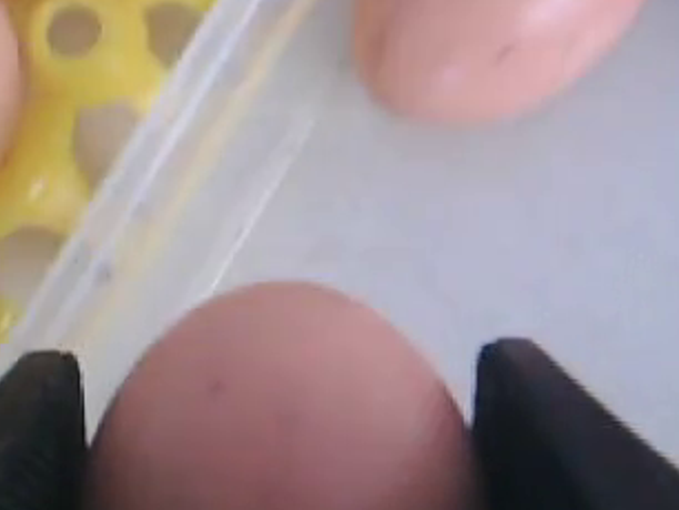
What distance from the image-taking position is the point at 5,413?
0.10m

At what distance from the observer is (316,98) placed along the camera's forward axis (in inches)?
8.69

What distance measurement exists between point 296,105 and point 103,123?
44mm

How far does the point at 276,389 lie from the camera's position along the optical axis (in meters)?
0.10

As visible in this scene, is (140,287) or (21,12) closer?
(21,12)

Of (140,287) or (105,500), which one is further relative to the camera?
(140,287)

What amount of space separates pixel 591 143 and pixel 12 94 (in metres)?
0.11

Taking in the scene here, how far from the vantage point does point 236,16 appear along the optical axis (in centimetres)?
19.9

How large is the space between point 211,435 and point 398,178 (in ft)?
0.42

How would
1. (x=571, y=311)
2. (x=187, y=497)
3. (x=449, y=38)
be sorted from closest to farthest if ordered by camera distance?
(x=187, y=497)
(x=449, y=38)
(x=571, y=311)

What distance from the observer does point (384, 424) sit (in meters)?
0.10

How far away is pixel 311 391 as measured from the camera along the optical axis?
0.10 m

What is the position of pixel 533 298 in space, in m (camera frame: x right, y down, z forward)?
(0.037, 0.008, 0.213)

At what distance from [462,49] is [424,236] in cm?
4.6

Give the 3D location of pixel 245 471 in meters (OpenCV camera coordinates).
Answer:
(-0.008, 0.018, 0.095)

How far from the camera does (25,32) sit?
0.18m

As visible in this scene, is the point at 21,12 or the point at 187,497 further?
the point at 21,12

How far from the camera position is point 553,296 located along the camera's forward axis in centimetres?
21.3

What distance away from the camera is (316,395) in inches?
3.90

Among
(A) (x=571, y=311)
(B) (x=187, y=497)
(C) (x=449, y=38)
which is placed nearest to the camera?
(B) (x=187, y=497)

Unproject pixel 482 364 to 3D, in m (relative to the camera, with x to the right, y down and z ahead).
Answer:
(0.015, 0.011, 0.116)

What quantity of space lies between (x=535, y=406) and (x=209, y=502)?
1.20 inches
